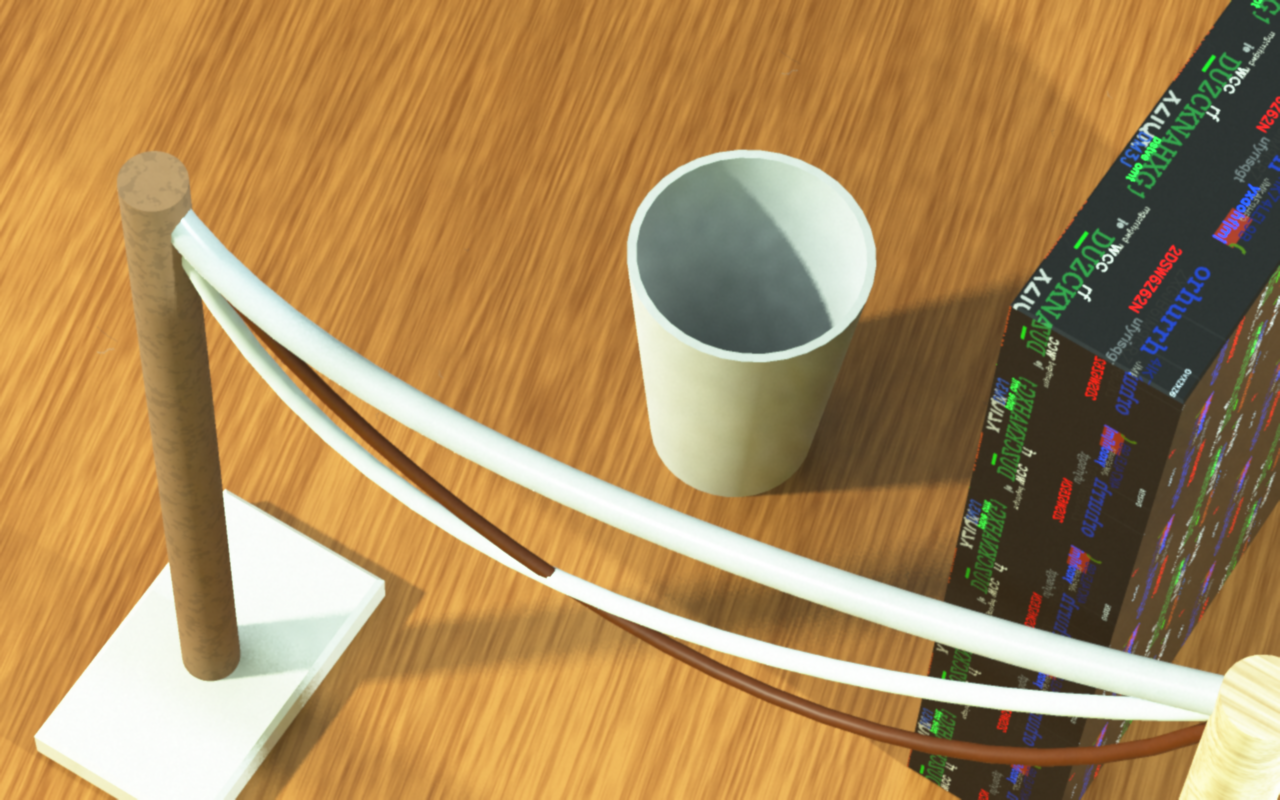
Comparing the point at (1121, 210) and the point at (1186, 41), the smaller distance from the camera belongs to the point at (1121, 210).
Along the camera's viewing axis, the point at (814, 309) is 140 cm out.
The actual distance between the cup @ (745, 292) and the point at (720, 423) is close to 7 cm.
